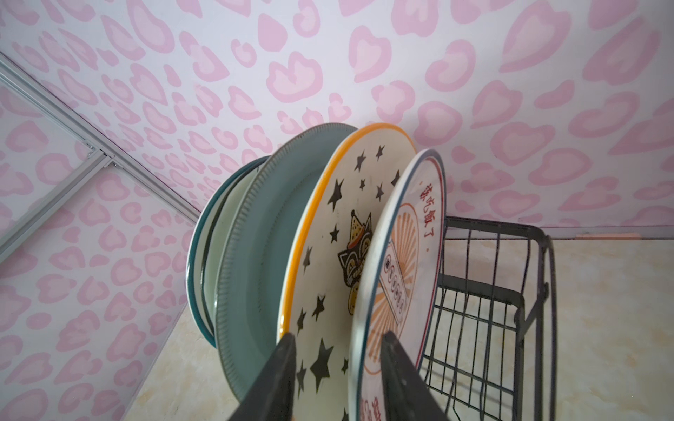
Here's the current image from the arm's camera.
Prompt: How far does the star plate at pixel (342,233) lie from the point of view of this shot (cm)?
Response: 14.2 centimeters

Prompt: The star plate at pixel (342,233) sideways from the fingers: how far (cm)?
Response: right 0.6 centimeters

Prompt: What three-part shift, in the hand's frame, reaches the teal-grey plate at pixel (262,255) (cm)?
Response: left 4.2 centimeters / up 0.2 centimeters / forward 5.5 centimeters

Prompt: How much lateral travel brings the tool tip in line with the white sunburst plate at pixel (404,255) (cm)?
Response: right 5.4 centimeters

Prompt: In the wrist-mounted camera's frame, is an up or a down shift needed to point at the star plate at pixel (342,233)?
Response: up

